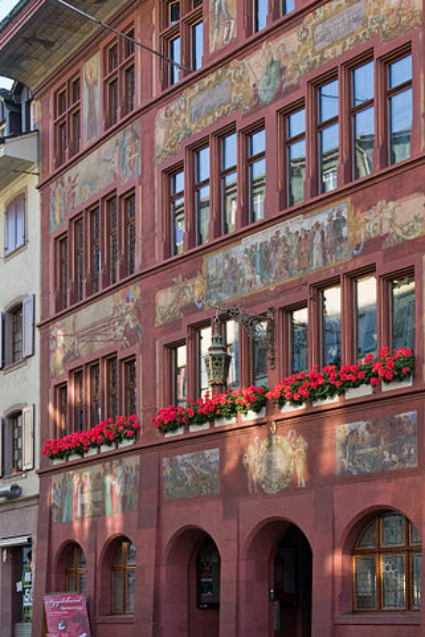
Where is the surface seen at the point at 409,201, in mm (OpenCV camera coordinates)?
(2876, -1697, 23026)

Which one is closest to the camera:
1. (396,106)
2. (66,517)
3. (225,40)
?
(396,106)

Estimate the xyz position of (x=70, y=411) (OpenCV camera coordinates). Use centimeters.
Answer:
(-307, 201, 3464)

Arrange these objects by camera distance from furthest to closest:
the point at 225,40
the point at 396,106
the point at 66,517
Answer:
the point at 66,517, the point at 225,40, the point at 396,106

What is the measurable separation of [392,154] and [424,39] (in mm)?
1851

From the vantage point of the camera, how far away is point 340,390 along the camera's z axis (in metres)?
24.1

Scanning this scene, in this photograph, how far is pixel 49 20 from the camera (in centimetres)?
3448

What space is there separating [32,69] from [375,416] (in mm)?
16819

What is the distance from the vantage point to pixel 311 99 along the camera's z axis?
2572cm

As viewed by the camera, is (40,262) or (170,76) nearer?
(170,76)

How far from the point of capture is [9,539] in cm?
3769

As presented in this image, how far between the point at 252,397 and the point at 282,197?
11.0 ft

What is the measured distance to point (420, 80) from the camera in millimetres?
23025

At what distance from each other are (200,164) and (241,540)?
23.7 ft

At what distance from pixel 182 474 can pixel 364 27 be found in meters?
9.06

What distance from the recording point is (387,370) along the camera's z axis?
900 inches

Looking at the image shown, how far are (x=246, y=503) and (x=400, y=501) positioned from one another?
446 cm

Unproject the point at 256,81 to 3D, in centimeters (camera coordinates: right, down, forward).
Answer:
(76, -411, 2737)

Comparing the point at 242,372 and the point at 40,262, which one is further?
the point at 40,262

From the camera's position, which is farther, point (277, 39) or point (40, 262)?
point (40, 262)

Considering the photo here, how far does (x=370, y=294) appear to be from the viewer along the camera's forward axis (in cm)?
2408

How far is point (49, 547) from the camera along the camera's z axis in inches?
1370

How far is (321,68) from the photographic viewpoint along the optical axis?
25.4 meters
